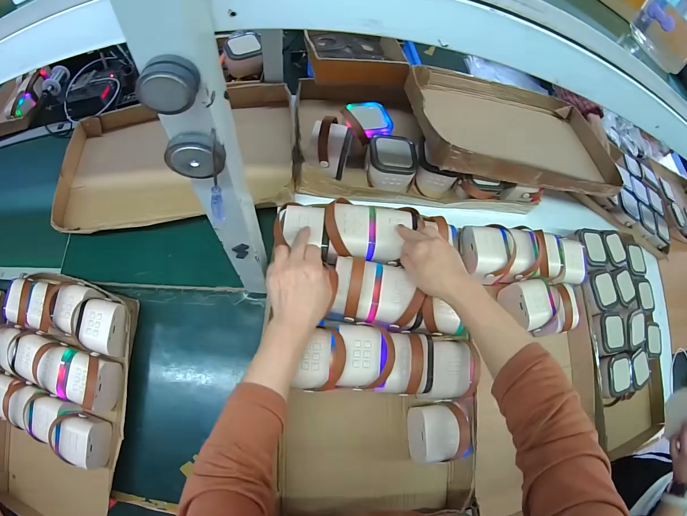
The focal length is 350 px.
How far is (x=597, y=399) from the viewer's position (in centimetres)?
52.0

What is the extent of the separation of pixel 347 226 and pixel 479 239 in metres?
0.346

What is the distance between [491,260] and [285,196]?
0.388 m

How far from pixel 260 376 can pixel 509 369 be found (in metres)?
0.280

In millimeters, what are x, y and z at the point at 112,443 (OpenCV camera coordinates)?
(-394, 319, 438)

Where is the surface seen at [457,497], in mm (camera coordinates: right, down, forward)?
(197, 375, 440)

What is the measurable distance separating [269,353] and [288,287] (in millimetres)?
83

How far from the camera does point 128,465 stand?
1.446ft

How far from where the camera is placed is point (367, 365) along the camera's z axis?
0.451m

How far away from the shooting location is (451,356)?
18.69 inches

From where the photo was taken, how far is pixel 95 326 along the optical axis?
0.433m

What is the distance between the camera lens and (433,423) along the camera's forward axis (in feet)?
1.414

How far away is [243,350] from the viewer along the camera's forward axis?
54.3cm

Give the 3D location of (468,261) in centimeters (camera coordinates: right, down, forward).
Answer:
(21.0, 0.3, 55.8)

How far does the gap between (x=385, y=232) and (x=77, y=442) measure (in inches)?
23.46

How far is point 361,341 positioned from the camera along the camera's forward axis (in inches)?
18.22

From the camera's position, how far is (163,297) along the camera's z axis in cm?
54.5

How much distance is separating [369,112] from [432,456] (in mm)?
607
